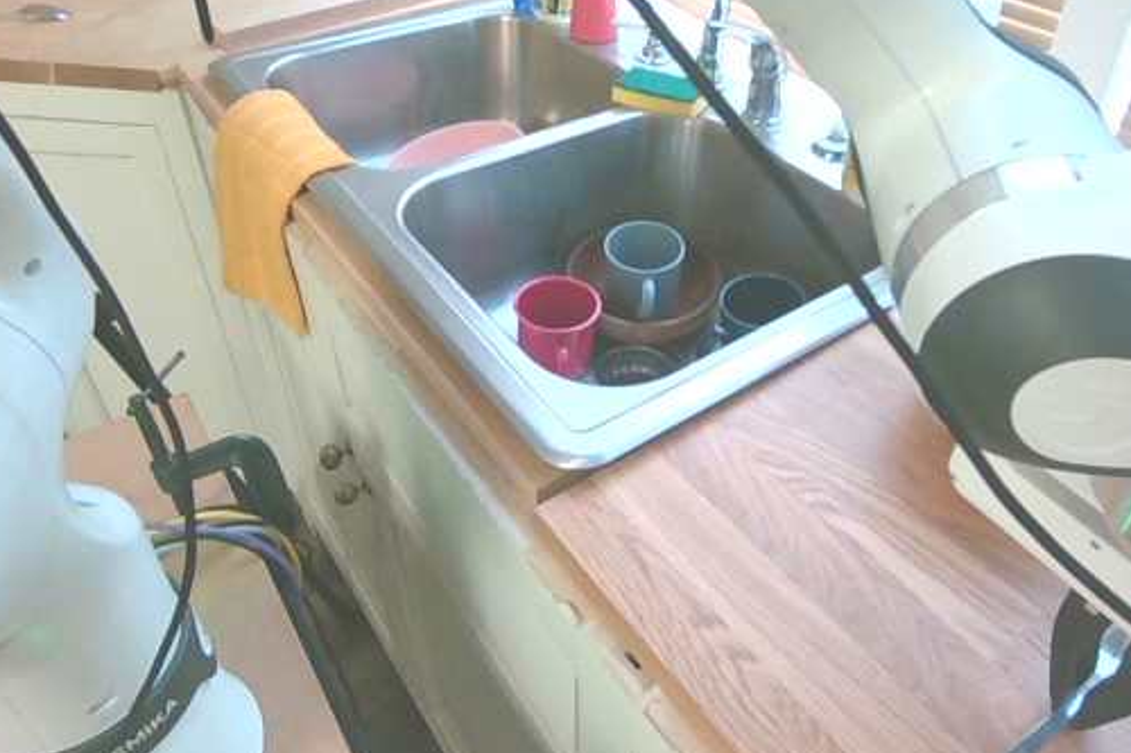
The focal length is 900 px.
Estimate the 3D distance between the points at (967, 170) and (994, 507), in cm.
21.1
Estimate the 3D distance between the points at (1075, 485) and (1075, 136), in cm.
16.9
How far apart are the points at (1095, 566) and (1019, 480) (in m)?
0.045
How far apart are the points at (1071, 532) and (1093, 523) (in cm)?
1.2
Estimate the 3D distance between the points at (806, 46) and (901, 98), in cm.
4.5
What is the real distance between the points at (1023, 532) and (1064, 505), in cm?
3.2
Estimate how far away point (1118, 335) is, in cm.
24.6
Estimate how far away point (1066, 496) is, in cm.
39.6
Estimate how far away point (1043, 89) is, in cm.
32.9
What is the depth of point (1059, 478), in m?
0.396
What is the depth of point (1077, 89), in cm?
34.4
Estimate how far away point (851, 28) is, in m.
0.328
